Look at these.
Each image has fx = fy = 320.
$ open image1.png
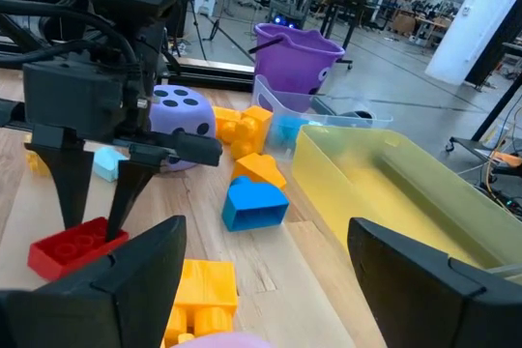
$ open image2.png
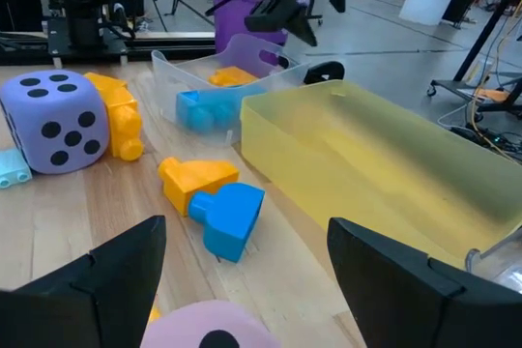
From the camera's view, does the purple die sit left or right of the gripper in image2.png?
left
